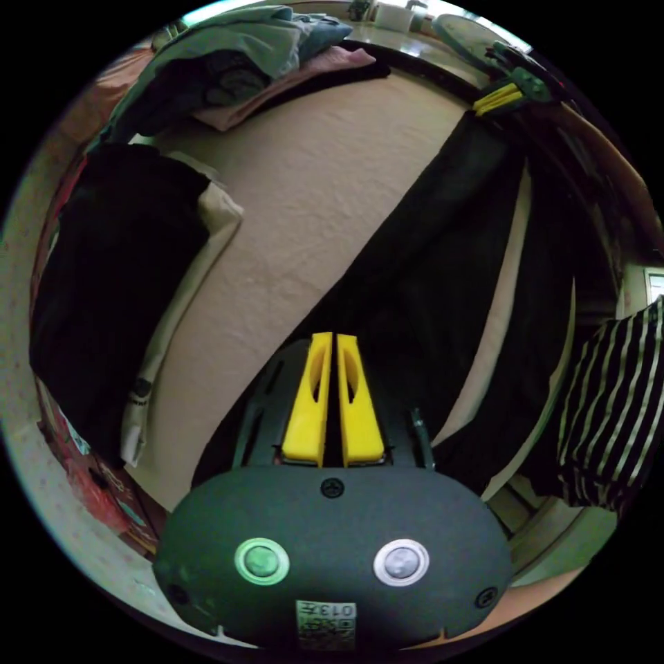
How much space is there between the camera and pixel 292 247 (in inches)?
8.98

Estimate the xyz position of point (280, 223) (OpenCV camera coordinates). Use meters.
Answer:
(-0.070, -0.148, 0.221)

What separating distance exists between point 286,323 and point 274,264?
3.01 inches

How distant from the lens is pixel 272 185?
21.1 cm

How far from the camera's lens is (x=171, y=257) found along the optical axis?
0.16 meters

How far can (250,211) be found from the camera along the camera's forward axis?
214 millimetres

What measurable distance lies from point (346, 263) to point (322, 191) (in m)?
0.11

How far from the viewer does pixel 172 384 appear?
22.9 centimetres

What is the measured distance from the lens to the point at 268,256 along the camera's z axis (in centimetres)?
22.6

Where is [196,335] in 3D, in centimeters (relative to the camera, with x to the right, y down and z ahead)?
(-18.9, -0.3, 22.7)

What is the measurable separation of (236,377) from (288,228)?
21.0 centimetres

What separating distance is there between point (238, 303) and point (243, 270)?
4.3 centimetres

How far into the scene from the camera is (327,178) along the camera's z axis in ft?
0.71

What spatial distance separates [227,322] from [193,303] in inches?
2.32

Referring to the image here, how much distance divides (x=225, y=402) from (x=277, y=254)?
0.22 metres

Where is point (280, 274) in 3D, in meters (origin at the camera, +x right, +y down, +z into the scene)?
(-0.068, -0.080, 0.231)

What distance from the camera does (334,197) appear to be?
224 mm

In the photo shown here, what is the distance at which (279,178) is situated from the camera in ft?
0.69
